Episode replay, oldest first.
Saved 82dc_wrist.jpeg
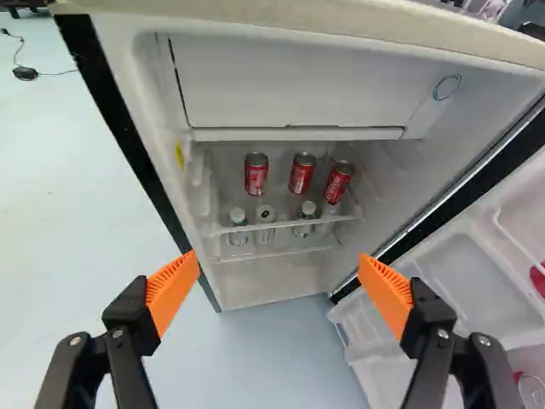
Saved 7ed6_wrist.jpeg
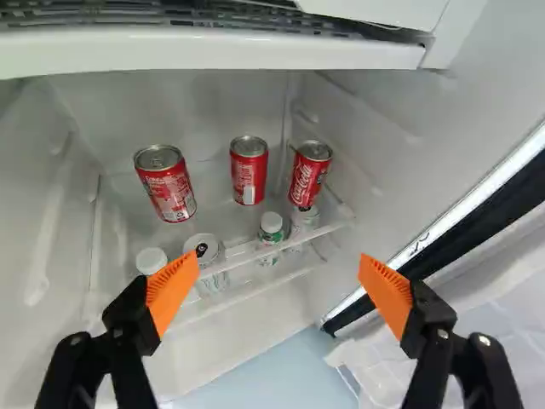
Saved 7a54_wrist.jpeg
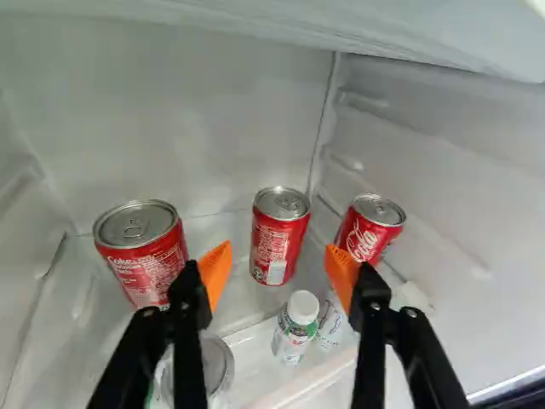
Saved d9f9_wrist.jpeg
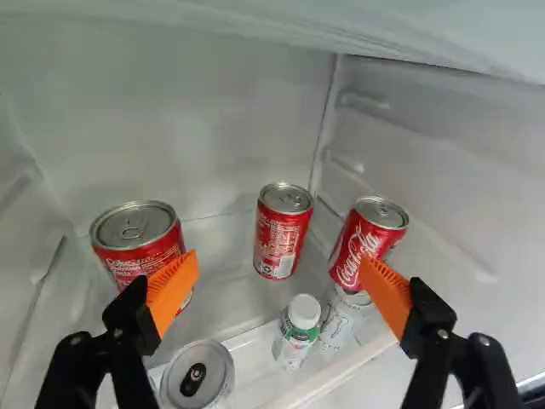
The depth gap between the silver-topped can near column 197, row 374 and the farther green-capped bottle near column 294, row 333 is 0.078 m.
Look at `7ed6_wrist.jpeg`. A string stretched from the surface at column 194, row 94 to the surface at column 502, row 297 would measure 0.473 m.
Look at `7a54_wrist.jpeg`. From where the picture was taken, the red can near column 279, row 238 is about 0.189 m away.
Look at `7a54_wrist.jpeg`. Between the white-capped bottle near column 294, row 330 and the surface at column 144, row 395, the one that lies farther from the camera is the white-capped bottle near column 294, row 330.
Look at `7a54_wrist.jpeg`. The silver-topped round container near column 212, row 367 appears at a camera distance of 0.182 m.
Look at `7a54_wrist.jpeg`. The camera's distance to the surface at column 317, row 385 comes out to 0.171 m.
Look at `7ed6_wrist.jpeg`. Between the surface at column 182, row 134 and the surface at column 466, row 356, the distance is 0.456 m.
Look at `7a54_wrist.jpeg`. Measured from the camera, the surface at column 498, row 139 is 0.162 m away.
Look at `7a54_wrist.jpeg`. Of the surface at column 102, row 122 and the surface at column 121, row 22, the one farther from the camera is the surface at column 102, row 122.
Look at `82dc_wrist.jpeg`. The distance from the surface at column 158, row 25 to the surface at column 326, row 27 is 0.111 m.
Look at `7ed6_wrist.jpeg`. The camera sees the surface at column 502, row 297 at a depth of 0.169 m.
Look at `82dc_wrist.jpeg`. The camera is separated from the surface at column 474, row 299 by 0.277 m.
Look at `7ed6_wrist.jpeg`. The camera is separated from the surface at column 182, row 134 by 0.385 m.
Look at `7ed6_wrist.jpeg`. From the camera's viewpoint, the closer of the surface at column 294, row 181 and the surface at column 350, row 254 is the surface at column 294, row 181.
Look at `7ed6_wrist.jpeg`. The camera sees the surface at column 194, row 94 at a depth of 0.349 m.
